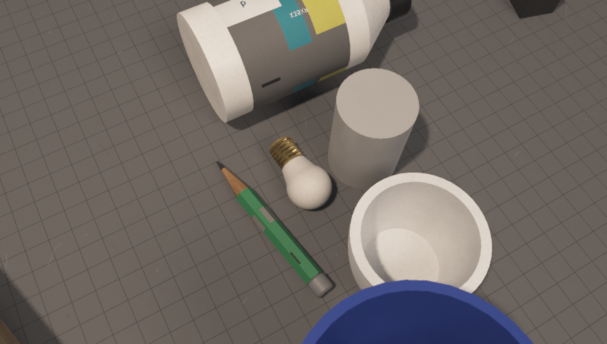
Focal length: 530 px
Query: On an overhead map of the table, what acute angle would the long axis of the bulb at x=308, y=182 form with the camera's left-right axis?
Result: 58 deg
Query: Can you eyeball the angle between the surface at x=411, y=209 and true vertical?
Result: 10 deg
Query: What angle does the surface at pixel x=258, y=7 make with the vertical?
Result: 87 deg
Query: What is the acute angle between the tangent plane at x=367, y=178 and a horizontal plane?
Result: 90 deg
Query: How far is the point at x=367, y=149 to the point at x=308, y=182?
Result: 3.4 centimeters
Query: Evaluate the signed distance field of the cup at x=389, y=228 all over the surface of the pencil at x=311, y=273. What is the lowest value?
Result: 1.1 centimeters
